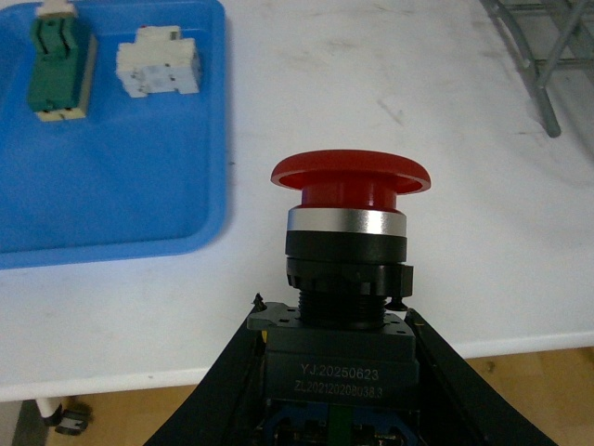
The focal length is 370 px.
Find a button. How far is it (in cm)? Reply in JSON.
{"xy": [348, 233], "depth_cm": 7.7}
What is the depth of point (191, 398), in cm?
6.6
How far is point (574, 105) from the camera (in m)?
0.396
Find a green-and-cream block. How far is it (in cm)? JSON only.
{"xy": [60, 65], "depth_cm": 37.2}
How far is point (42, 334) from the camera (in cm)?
28.3
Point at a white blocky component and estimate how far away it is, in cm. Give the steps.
Pixel: (159, 65)
Opposite edges: (116, 63), (197, 57)
Size in pixels = sqrt((197 - 116)^2 + (63 - 57)^2) = 81 px
Physical size ≈ 8.0 cm
Distance from the camera = focal length * physical size / size in pixels = 370 * 8.0 / 81 = 36.5 cm
